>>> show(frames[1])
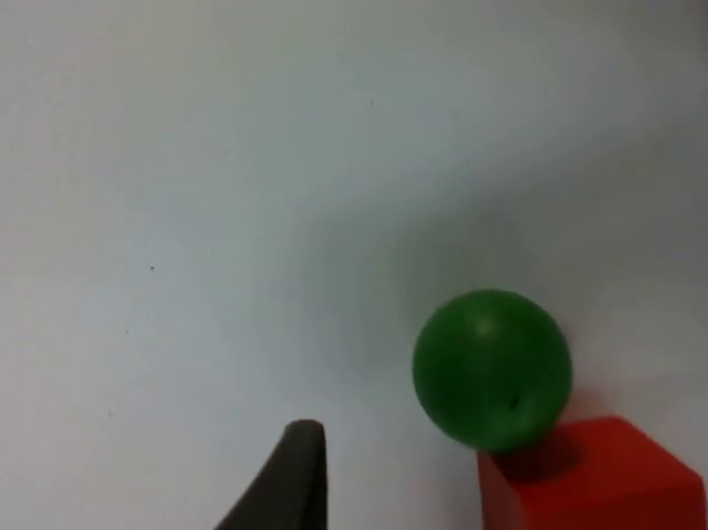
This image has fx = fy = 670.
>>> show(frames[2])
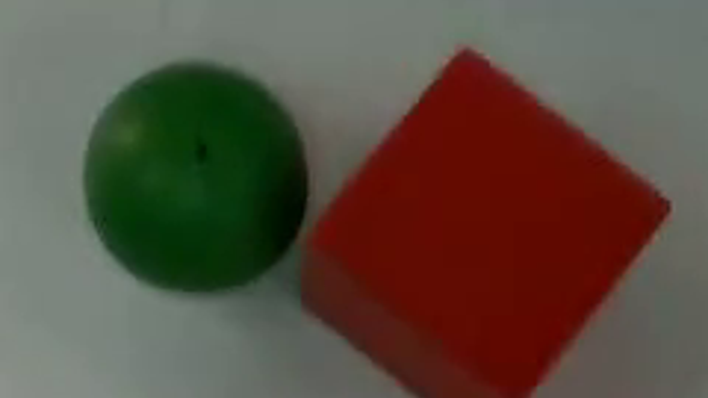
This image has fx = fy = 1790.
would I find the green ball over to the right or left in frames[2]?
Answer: left
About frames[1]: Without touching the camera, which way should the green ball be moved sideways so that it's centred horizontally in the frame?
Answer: left
